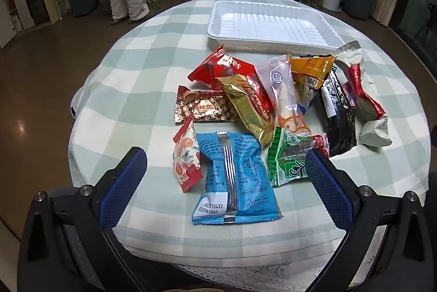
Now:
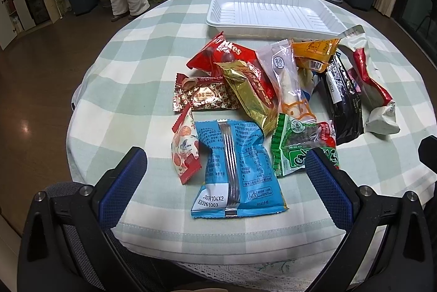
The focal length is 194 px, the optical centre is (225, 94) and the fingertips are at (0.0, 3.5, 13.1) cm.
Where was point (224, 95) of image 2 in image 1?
[224, 107]
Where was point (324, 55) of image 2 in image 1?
[320, 72]
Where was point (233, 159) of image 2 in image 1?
[232, 170]
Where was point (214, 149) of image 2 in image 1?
[214, 160]
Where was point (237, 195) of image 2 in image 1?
[235, 203]
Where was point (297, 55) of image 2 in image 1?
[294, 71]
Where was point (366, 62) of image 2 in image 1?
[361, 77]
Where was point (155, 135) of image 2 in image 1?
[156, 144]
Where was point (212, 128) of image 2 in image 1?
[212, 140]
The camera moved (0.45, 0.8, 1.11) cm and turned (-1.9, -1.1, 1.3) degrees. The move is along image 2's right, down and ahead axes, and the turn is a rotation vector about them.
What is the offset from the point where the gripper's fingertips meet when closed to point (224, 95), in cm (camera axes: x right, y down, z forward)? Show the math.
Same point in image 1: (224, 107)
Lens distortion: small
With the camera's turn undone = (224, 107) rotated by (1.9, 1.1, -1.3) degrees = (228, 101)
Shift in y = 101 - 95 = 6 px, too small to triangulate
Estimated depth ≈ 23.7 cm
Right of the camera = (x - centre x) · depth / focal length = (224 - 225) · 23.7 / 194 = -0.1 cm
Down from the camera = (y - centre y) · depth / focal length = (95 - 94) · 23.7 / 194 = 0.1 cm
Offset = (right, down, depth) - fingertips = (-0.1, 0.1, 23.7) - (0.0, 3.5, 13.1) = (-0.1, -3.4, 10.6) cm
Would the fingertips close on that exact spot? no
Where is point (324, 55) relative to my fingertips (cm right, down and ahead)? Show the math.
Same point in image 1: (320, 72)
Lens distortion: too large to triangulate
Estimated depth ≈ 19.4 cm
Right of the camera ≈ 11.1 cm
Down from the camera ≈ -4.4 cm
Offset = (right, down, depth) - fingertips = (11.1, -4.4, 19.4) - (0.0, 3.5, 13.1) = (11.1, -7.9, 6.3) cm
Would the fingertips close on that exact spot? no
